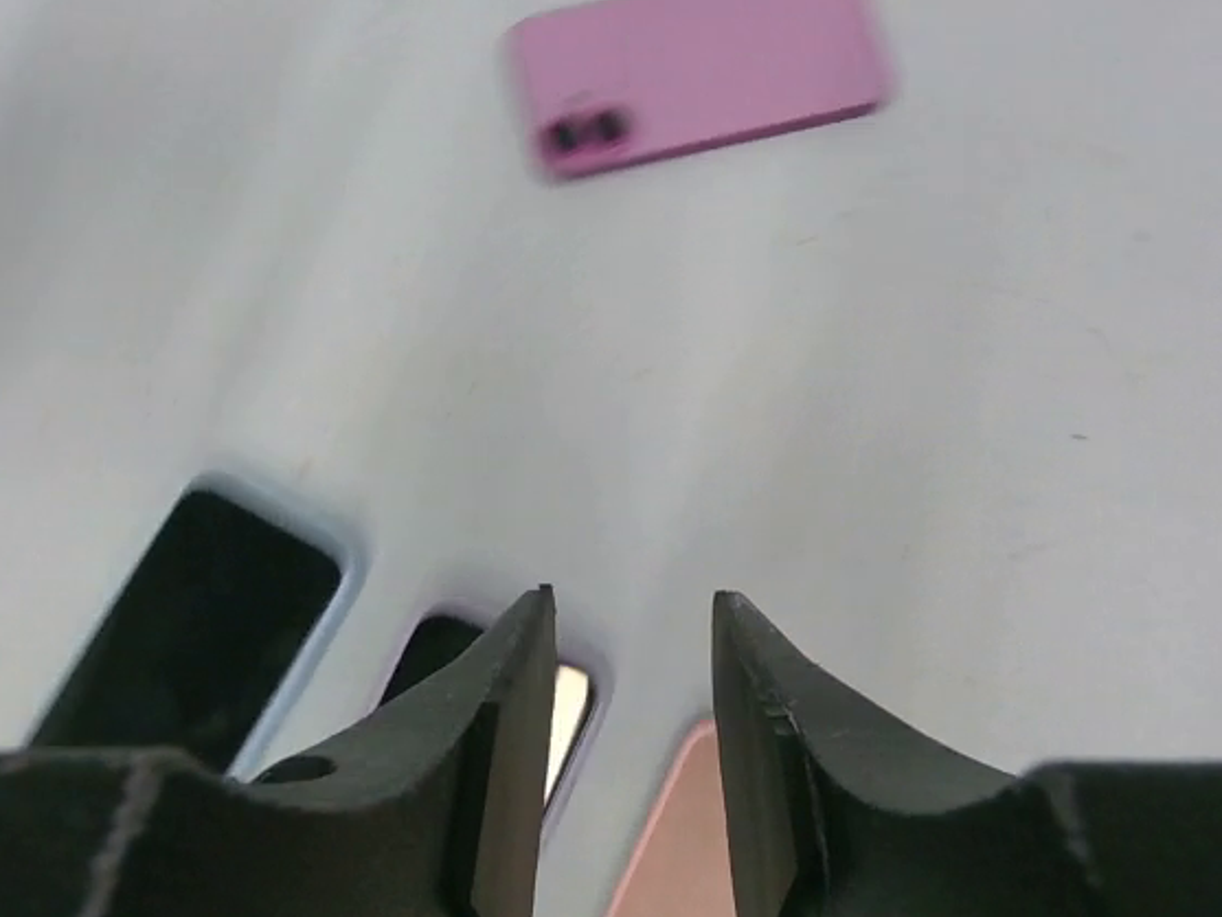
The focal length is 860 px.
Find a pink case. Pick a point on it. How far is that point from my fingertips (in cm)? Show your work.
Where the fingertips would meet: at (632, 612), depth ~ 14.9 cm
Pink case: at (685, 69), depth ~ 34.1 cm
Ahead = object depth - fingertip depth = 34.1 - 14.9 = 19.2 cm
Right of the fingertips ~ 2.0 cm
Down from the fingertips ~ -19.5 cm
Total distance = sqrt(ahead**2 + right**2 + down**2) = sqrt(19.2**2 + 2.0**2 + (-19.5)**2) = 27.4 cm
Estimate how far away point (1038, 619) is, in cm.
31.2
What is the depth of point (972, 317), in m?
0.331
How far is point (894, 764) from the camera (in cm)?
7.7
